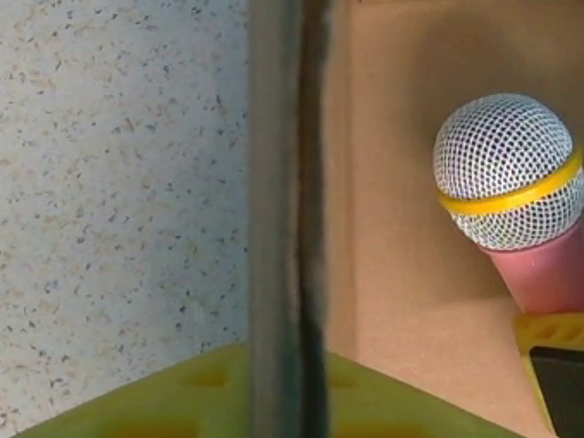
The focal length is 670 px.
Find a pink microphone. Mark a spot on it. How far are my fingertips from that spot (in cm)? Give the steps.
Where the fingertips would meet: at (267, 378), depth ≈ 9.3 cm
Pink microphone: at (509, 162), depth ≈ 22.2 cm
Ahead = object depth - fingertip depth = 22.2 - 9.3 = 12.9 cm
Right of the fingertips ≈ 8.2 cm
Down from the fingertips ≈ -2.4 cm
Straight-line distance = √(ahead² + right² + down²) = √(12.9² + 8.2² + (-2.4)²) = 15.5 cm
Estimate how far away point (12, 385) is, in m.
0.28
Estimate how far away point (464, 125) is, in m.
0.23
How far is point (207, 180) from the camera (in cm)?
29.0
